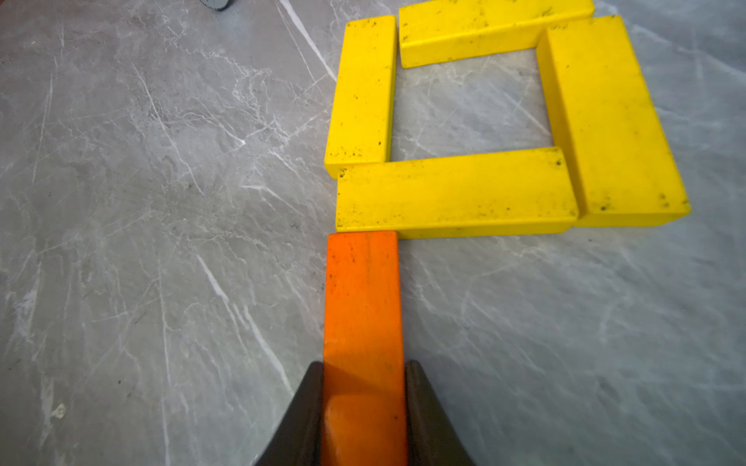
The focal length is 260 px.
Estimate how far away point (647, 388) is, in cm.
8.5
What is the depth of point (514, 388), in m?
0.092
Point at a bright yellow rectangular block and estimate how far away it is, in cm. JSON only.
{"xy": [506, 193], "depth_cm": 10.1}
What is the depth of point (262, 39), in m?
0.187
